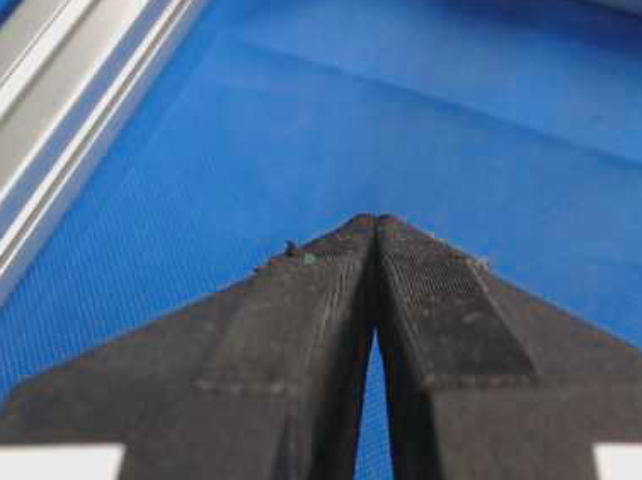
<question>Is point (x=310, y=75) more remote from the camera than point (x=108, y=373)? Answer yes or no.</question>
<answer>yes</answer>
<question>Quick one: point (x=562, y=422) or point (x=19, y=261), which is farther out from the camera?</question>
<answer>point (x=19, y=261)</answer>
<question>I'd like the distance from the camera to point (x=242, y=155).</question>
<answer>10.7 inches</answer>
<question>Estimate the distance that separates point (x=312, y=101) and point (x=116, y=217).</question>
<answer>2.4 inches</answer>
<question>please estimate depth for point (x=312, y=101)</question>
<answer>11.1 inches</answer>
<question>Compute the depth of point (x=116, y=217) in camera coordinates.</question>
<answer>10.2 inches</answer>
